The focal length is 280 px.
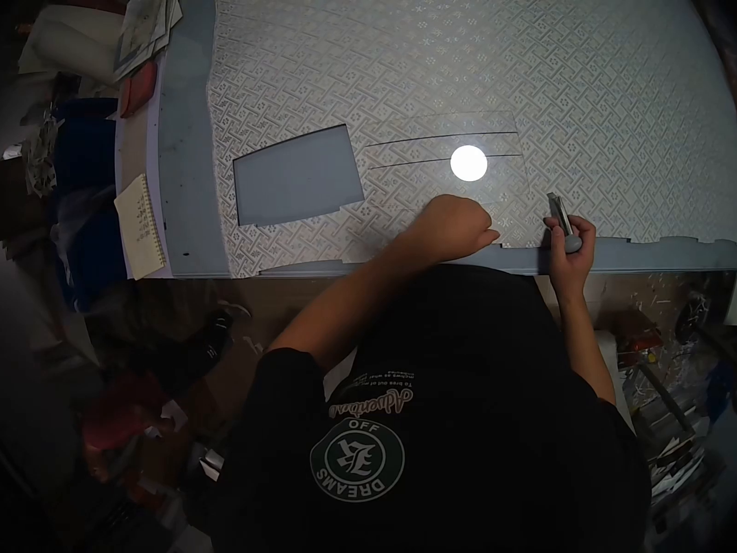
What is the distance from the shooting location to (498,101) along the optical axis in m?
0.37

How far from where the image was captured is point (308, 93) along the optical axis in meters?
0.43

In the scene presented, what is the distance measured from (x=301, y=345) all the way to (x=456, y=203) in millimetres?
264

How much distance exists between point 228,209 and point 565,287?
650mm

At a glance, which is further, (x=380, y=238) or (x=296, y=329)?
(x=380, y=238)

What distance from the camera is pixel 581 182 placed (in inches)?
14.63

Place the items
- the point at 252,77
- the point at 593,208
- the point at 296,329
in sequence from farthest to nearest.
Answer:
1. the point at 252,77
2. the point at 593,208
3. the point at 296,329

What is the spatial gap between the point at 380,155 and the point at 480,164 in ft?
4.54

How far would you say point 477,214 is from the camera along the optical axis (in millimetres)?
343

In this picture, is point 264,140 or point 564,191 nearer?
point 564,191

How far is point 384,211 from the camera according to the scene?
469 mm

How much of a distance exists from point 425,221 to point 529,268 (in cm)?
24.6

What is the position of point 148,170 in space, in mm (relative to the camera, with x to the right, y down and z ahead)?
(-635, -304, 592)

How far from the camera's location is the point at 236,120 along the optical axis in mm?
472

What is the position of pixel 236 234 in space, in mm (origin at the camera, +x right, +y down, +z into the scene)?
(-275, -86, 543)

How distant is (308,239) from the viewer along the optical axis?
20.22 inches

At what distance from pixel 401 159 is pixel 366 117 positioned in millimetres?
97

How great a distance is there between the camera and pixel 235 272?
22.43 inches

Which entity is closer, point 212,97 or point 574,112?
point 574,112

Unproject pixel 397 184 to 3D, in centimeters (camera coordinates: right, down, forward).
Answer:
(4.8, -15.2, 45.2)

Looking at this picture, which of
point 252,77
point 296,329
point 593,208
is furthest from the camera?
point 252,77

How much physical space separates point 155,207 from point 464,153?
1.61m

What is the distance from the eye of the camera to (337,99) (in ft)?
1.40
